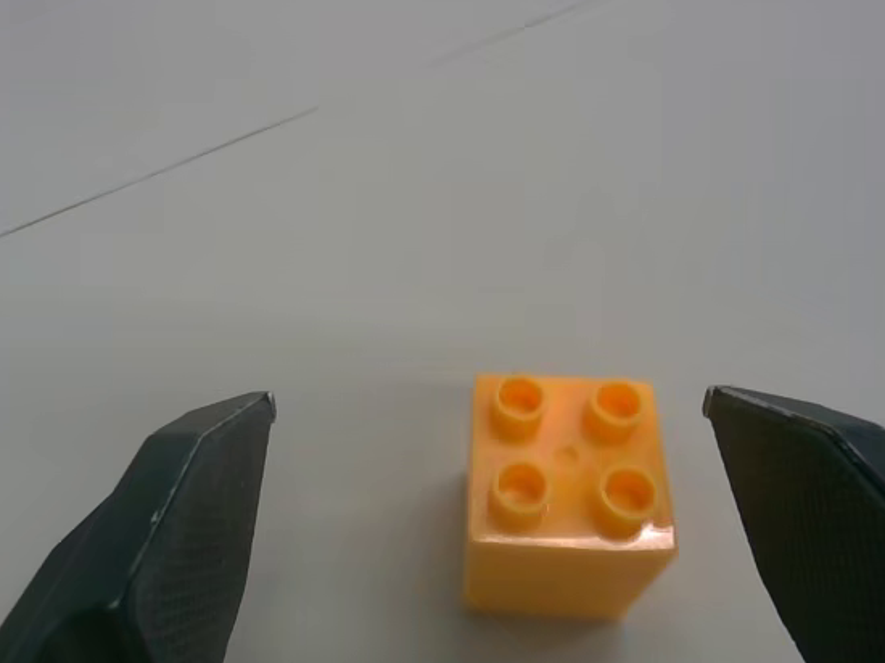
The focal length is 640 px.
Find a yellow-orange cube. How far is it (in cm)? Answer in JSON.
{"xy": [567, 494], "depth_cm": 9.8}
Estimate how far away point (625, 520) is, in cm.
9.1
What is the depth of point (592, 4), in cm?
25.0
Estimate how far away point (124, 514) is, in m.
0.061
